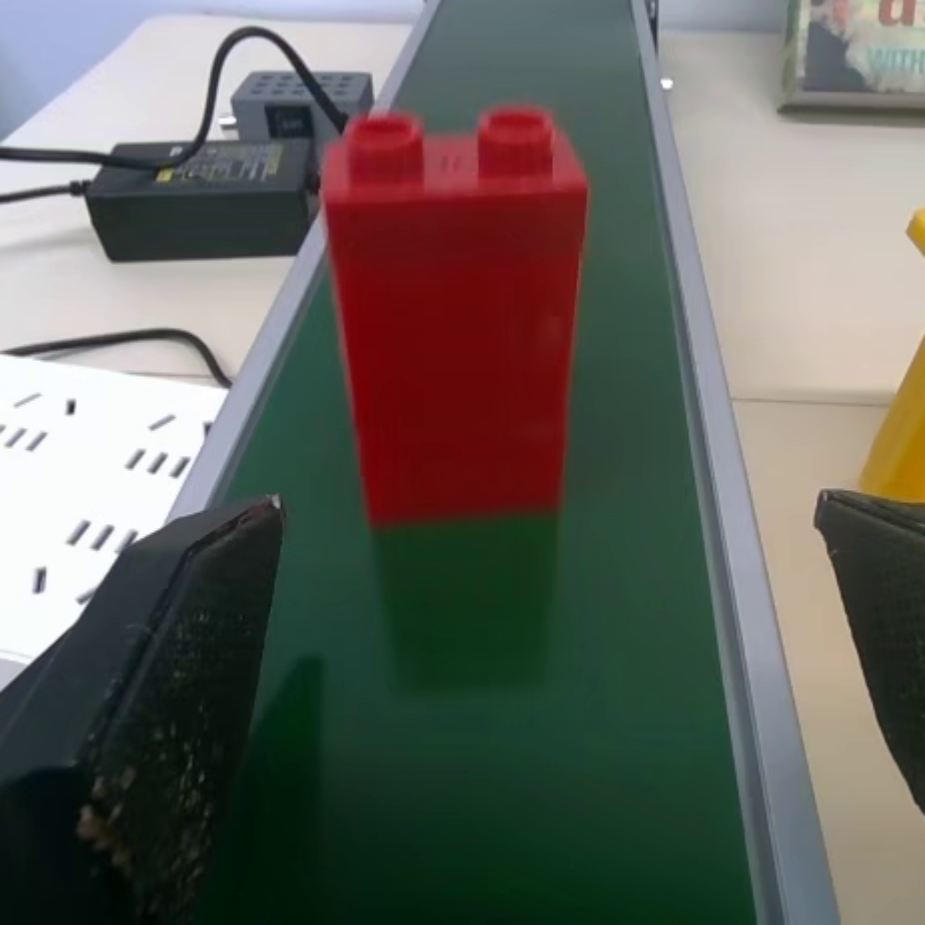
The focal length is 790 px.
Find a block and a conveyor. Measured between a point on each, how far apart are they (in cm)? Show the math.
Block: pixel (455, 317), depth ≈ 10.0 cm
Conveyor: pixel (507, 623), depth ≈ 11.1 cm
Difference across the image ≈ 4.2 cm
Depth difference = 11.1 - 10.0 = 1.1 cm
Distance = sqrt(difference across the image^2 + depth difference^2) = sqrt(4.2^2 + 1.1^2) = 4.3 cm
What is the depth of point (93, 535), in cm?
18.1
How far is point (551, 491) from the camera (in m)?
0.123
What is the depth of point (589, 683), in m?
0.104
